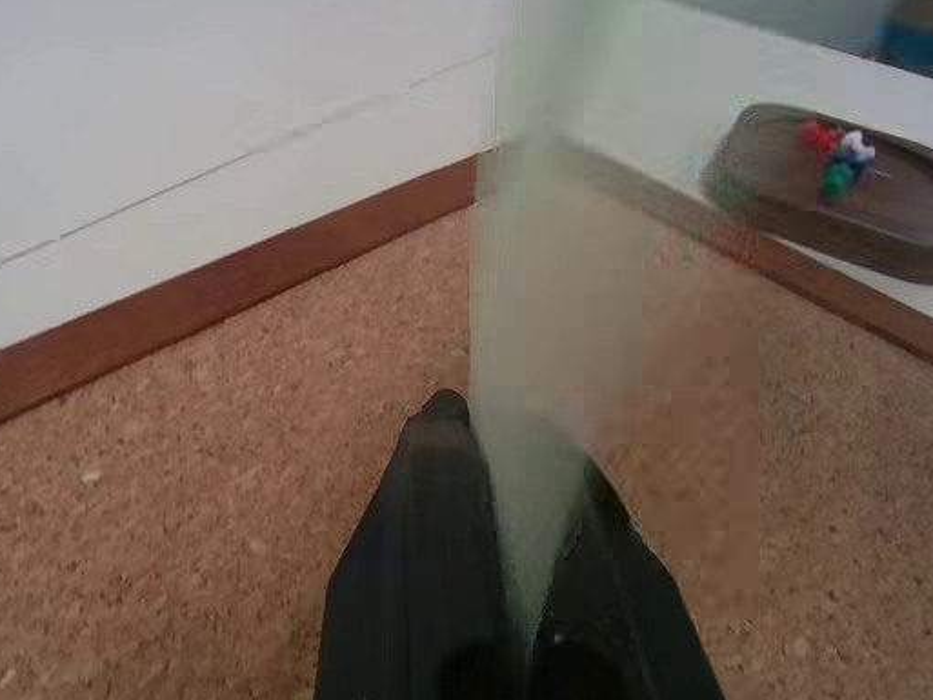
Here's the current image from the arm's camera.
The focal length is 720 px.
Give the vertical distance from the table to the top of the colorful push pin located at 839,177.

1.6 centimetres.

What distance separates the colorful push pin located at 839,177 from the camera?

25.1 centimetres.

